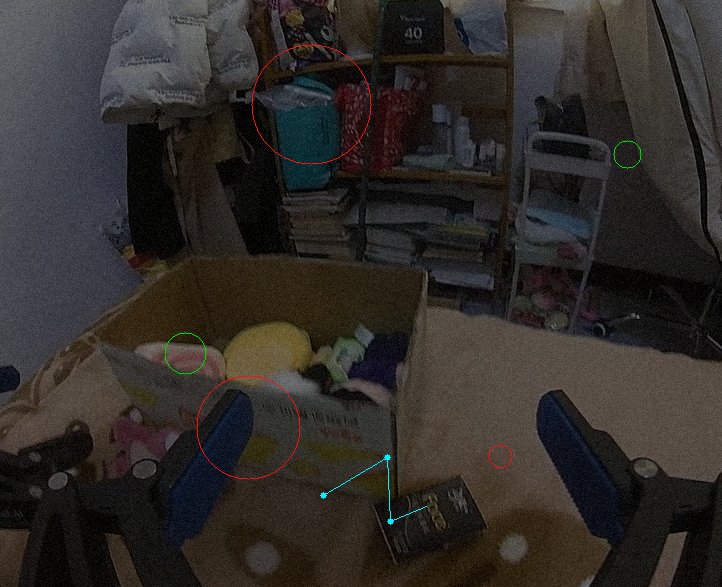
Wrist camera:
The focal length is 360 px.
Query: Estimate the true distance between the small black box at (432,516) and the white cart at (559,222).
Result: 29.9 inches.
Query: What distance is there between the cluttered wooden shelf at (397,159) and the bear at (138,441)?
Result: 35.9 inches.
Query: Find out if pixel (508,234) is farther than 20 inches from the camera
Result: Yes.
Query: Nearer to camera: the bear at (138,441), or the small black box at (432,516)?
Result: The small black box.
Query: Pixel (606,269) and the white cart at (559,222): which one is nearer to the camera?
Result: The white cart at (559,222).
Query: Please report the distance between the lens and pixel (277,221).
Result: 45.0 inches.
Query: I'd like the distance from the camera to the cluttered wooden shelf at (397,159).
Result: 37.1 inches.
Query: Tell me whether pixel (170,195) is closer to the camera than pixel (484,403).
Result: No.
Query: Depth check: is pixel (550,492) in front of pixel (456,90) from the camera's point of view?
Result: Yes.
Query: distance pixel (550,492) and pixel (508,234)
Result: 32.4 inches.
